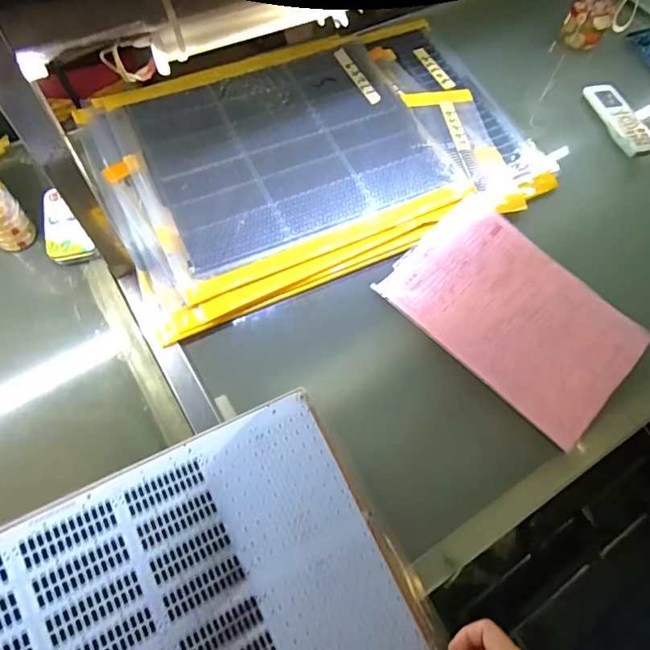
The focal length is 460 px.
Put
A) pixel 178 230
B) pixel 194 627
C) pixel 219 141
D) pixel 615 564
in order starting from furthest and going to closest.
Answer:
pixel 615 564 > pixel 219 141 > pixel 178 230 > pixel 194 627

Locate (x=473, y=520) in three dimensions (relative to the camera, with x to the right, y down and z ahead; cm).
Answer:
(16.2, 21.4, 50.6)

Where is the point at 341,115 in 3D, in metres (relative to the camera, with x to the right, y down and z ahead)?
(0.026, -0.326, 0.721)

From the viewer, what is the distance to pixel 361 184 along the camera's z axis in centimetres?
66.5

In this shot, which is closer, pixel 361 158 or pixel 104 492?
pixel 104 492

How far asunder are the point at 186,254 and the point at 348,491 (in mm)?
353

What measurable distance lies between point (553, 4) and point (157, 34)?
757mm

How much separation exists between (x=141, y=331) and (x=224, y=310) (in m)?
0.101

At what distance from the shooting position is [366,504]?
1.599ft

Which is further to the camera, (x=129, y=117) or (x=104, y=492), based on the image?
(x=129, y=117)

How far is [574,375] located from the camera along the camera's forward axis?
57.0 cm

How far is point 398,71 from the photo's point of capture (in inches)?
30.31

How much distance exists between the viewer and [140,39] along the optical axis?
1.252 feet

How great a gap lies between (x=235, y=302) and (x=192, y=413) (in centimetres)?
14.7

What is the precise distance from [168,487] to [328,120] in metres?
0.565

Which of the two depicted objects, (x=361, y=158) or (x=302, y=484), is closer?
(x=302, y=484)

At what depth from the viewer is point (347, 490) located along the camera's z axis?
1.620 feet

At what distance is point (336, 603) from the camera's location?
17.80 inches

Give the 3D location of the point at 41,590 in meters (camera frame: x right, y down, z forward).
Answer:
(-0.239, 0.224, 0.390)

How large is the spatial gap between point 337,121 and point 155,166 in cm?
28.1

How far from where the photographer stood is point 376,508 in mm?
488

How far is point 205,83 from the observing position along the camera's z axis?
0.742 meters

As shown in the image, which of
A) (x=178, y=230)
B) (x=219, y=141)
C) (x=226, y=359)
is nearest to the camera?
(x=226, y=359)
